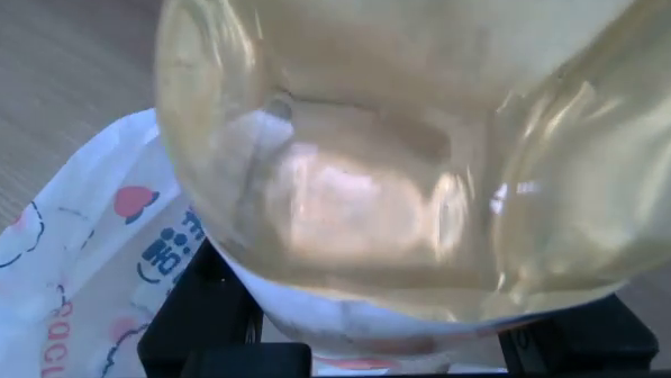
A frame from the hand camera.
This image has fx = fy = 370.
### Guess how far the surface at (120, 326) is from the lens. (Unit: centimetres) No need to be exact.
24 cm.

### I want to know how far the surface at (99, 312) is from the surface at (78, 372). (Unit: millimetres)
35 mm.

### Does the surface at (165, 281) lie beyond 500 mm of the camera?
No.

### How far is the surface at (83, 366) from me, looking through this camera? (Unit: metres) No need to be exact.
0.22 m.

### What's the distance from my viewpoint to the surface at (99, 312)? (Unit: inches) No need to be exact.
9 in.

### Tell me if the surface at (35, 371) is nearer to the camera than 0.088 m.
No.

